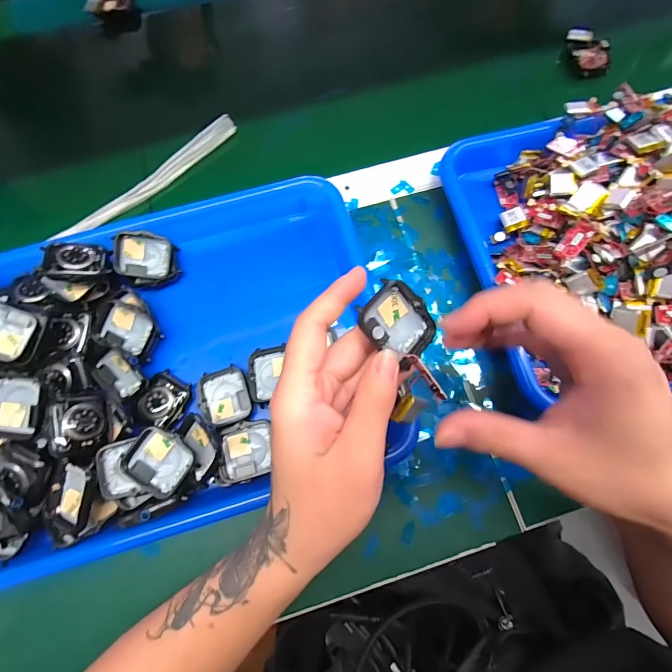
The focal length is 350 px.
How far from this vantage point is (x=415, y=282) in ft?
1.034

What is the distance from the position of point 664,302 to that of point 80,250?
0.447 m

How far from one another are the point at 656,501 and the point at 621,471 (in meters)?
0.019

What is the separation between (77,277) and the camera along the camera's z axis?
0.896 feet

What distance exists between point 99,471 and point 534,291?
0.933 feet

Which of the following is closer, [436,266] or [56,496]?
[56,496]

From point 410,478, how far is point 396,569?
6.3cm

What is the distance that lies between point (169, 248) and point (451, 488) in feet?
1.009

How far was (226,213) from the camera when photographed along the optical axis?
30.6cm

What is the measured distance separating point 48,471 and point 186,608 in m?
0.137

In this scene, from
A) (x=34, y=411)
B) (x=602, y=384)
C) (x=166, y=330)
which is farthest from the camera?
(x=166, y=330)

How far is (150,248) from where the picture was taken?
0.303 m

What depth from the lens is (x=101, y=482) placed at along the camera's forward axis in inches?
9.35

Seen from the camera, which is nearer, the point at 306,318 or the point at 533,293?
the point at 533,293

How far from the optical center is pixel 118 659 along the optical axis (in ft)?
0.637

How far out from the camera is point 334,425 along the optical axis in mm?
176

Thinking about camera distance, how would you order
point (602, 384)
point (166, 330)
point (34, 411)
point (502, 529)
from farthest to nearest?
1. point (166, 330)
2. point (502, 529)
3. point (34, 411)
4. point (602, 384)

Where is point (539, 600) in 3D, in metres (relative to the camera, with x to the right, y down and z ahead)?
(0.193, 0.250, 0.331)

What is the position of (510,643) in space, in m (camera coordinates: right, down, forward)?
(0.142, 0.249, 0.284)

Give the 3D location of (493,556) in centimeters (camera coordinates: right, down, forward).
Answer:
(15.7, 22.0, 35.0)

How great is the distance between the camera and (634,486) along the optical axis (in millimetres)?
149

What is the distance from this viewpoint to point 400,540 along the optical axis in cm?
25.9

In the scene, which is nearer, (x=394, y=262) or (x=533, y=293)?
(x=533, y=293)
